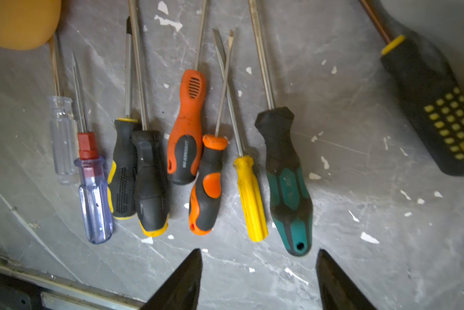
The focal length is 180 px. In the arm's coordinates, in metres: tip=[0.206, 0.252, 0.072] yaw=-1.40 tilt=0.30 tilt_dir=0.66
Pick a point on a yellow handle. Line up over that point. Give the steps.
Yellow handle: pixel (251, 196)
Where the gripper would land: (263, 204)
Offset right in the image ≈ -0.010 m
Offset up in the image ≈ 0.008 m
Image right, in the arm's axes = (cos(yaw), sin(yaw)) = (cos(-1.40), sin(-1.40)) = (0.170, -0.985)
Image up, in the arm's axes = (-sin(yaw), cos(yaw)) = (0.985, 0.170)
Move = offset right × image right + offset up × image up = -0.010 × (0.170, -0.985) + 0.008 × (0.985, 0.170) = (0.006, 0.011) m
Target = tip + move = (0.206, 0.252) + (0.006, 0.011) = (0.212, 0.263) m
Distance to move = √(0.006² + 0.011²) = 0.013 m
Lined up already (within 0.02 m)? 0.013 < 0.02, so yes
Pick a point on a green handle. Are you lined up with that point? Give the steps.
Green handle: pixel (288, 196)
Where the gripper would land: (263, 204)
Offset right in the image ≈ 0.020 m
Offset up in the image ≈ 0.017 m
Image right, in the arm's axes = (cos(yaw), sin(yaw)) = (cos(-1.40), sin(-1.40)) = (0.170, -0.985)
Image up, in the arm's axes = (-sin(yaw), cos(yaw)) = (0.985, 0.170)
Move = offset right × image right + offset up × image up = 0.020 × (0.170, -0.985) + 0.017 × (0.985, 0.170) = (0.020, -0.017) m
Target = tip + move = (0.206, 0.252) + (0.020, -0.017) = (0.226, 0.235) m
Distance to move = √(0.020² + (-0.017)²) = 0.026 m
Lined up (within 0.02 m)? 0.026 ≥ 0.02, so no
